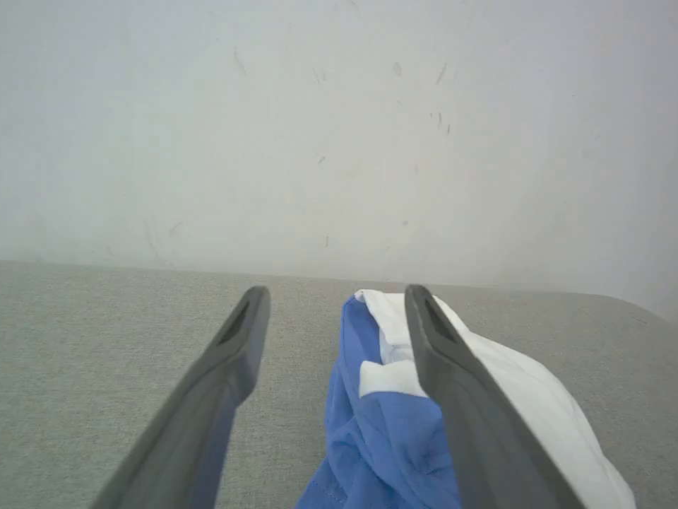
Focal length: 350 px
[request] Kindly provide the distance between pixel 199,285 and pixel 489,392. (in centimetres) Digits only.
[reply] 36.7
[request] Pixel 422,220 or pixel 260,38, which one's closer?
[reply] pixel 260,38
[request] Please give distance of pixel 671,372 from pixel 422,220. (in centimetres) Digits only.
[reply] 37.8
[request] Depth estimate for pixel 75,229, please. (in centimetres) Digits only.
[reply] 50.7
